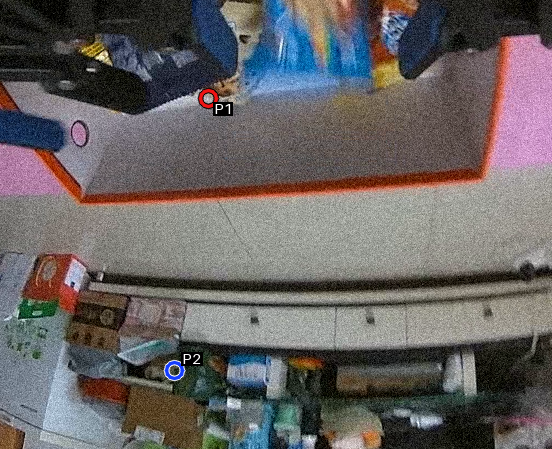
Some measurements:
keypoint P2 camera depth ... 1.47 metres
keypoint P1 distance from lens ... 0.31 metres
